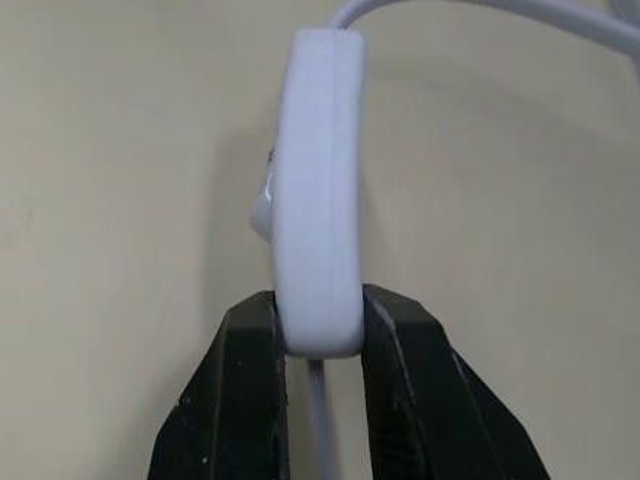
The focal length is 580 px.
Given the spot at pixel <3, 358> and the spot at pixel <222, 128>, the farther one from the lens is the spot at pixel <222, 128>.
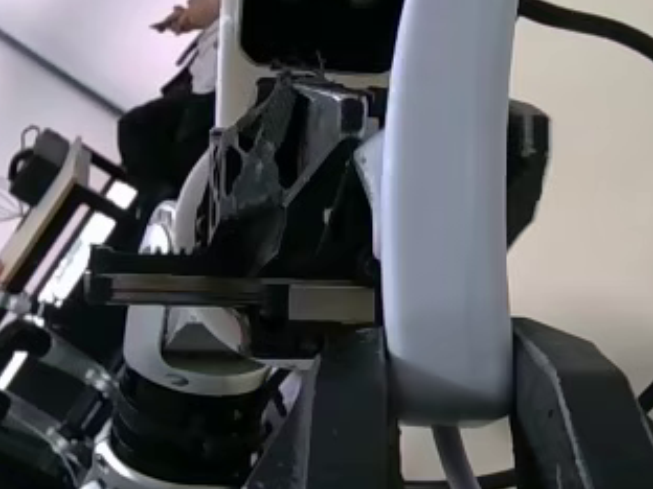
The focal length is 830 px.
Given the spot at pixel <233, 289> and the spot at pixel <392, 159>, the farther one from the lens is the spot at pixel <233, 289>.
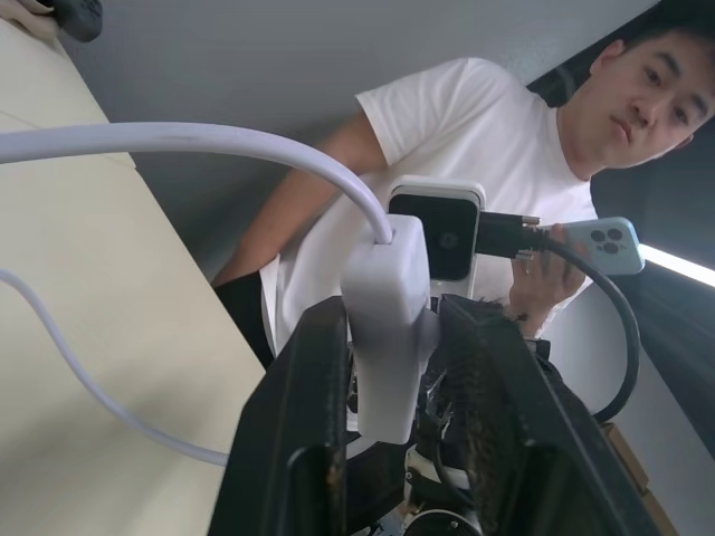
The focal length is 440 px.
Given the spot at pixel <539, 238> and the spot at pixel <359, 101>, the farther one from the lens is the spot at pixel <359, 101>.
